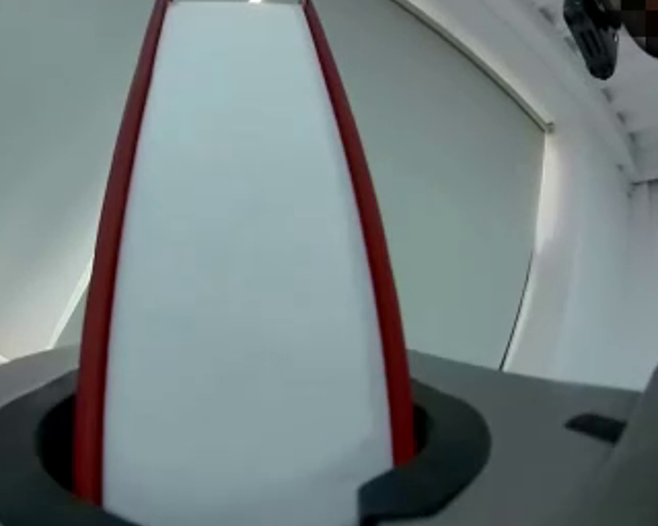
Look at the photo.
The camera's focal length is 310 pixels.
### Is pixel column 476, row 235 set back farther from the camera than pixel column 17, row 144?
yes

### Please tell me the depth of pixel column 75, row 177 as seen from the camera. A rough figure will do.
69 cm

### Checking: how far is pixel column 519, row 122 from my camera right now? A rough figure will do.
157 cm

### What's the distance from my viewpoint to pixel column 352, row 79? A rough figure will do.
107 cm

### Tell me the distance between the camera and pixel column 66, row 130. A rough figure will do.
65 cm

